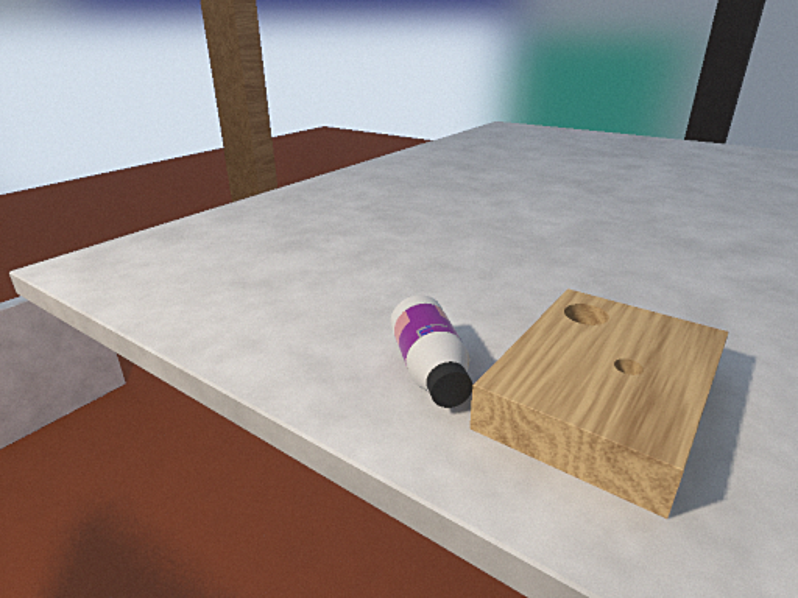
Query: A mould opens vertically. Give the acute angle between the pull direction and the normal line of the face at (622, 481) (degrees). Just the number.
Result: 90
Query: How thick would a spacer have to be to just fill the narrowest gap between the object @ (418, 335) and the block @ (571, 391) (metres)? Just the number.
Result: 0.007
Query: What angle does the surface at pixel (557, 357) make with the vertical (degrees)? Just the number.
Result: 90
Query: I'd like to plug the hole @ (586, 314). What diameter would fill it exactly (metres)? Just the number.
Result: 0.035
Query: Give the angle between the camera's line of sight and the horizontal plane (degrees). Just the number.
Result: 28
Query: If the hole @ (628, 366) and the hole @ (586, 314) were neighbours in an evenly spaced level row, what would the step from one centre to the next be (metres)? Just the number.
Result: 0.073
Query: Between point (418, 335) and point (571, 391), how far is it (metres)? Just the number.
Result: 0.113
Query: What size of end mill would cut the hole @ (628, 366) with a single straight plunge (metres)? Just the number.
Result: 0.019
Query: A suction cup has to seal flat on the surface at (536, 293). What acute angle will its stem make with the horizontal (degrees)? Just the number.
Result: 90
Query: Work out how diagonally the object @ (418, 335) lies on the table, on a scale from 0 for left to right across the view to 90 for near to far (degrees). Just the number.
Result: 78
